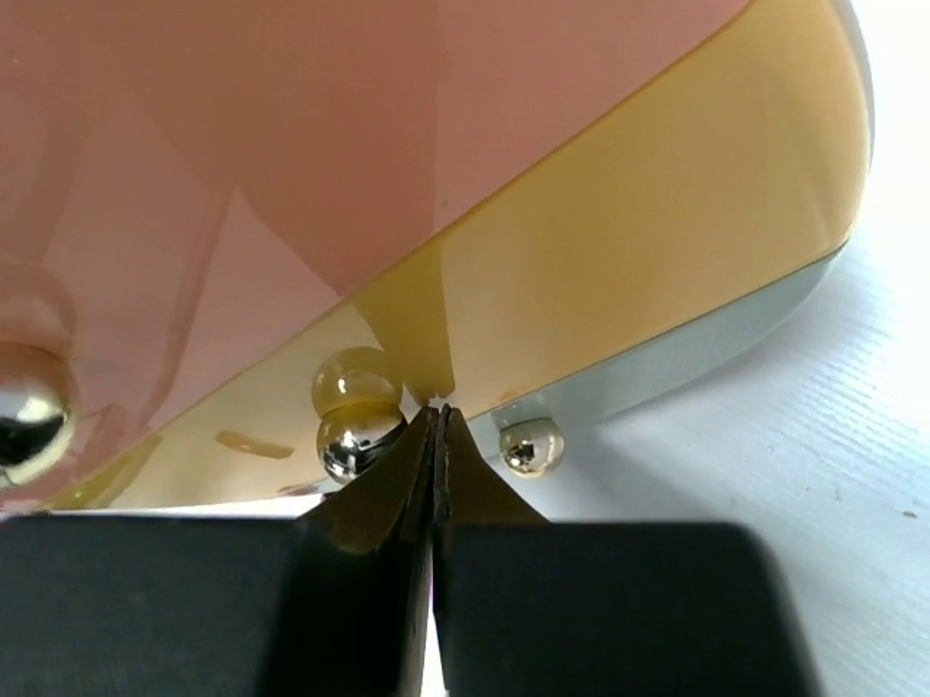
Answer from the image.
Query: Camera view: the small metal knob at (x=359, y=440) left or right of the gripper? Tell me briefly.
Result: It's left for the small metal knob at (x=359, y=440).
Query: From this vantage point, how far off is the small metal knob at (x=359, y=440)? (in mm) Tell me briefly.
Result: Roughly 132 mm from the viewpoint.
